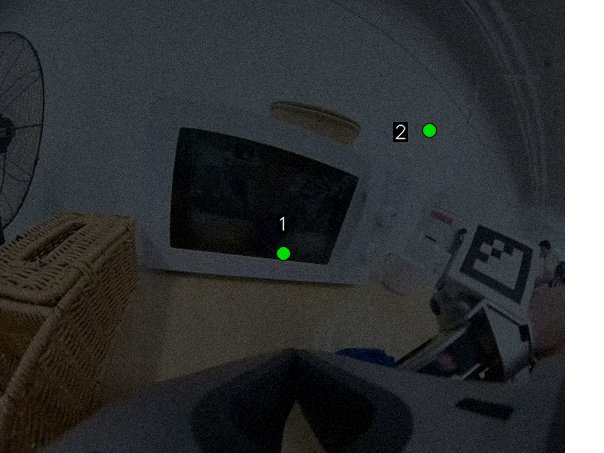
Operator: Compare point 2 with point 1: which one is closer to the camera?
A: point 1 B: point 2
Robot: A
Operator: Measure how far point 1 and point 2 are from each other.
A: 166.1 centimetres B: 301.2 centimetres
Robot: A
